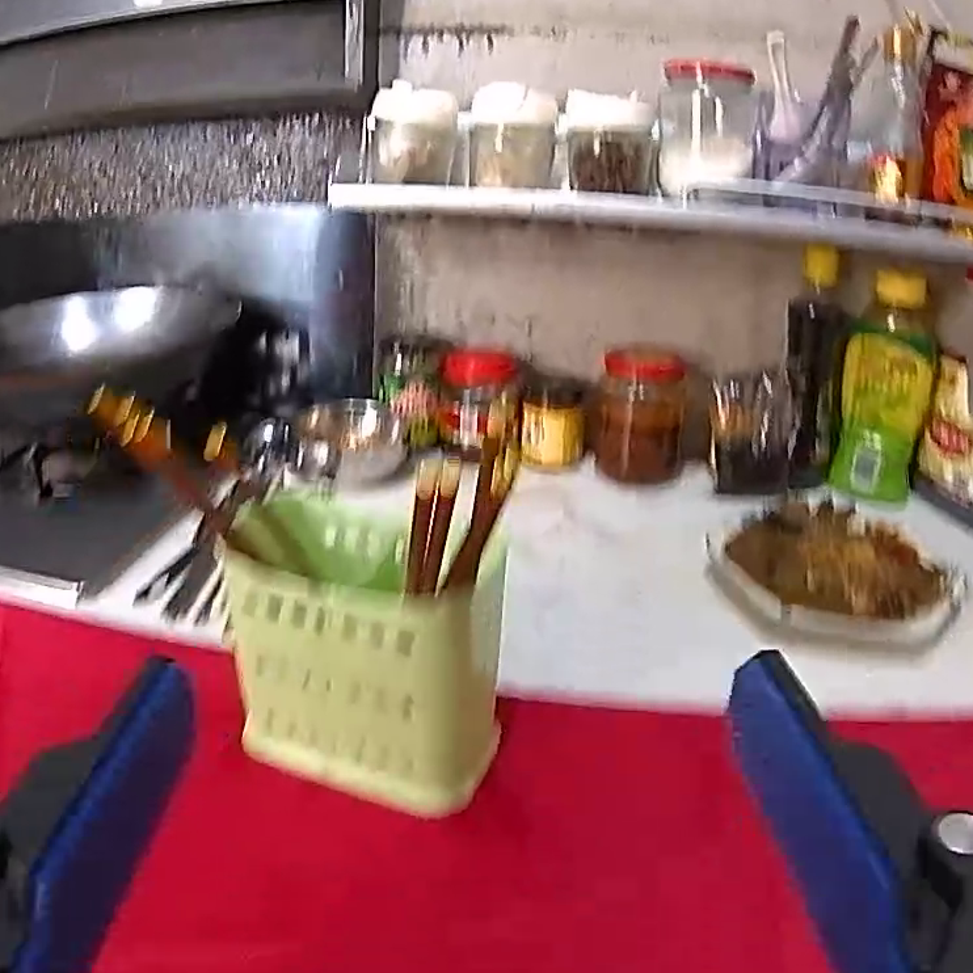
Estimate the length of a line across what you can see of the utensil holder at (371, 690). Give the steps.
Physical size ≈ 16.0 cm
Edge pixels: (354, 793), (366, 513)
Size in the image = √((366 − 354)² + (793 − 513)²) = 280 px
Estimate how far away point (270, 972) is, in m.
0.302
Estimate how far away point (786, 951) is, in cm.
30.7
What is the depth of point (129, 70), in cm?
80.2
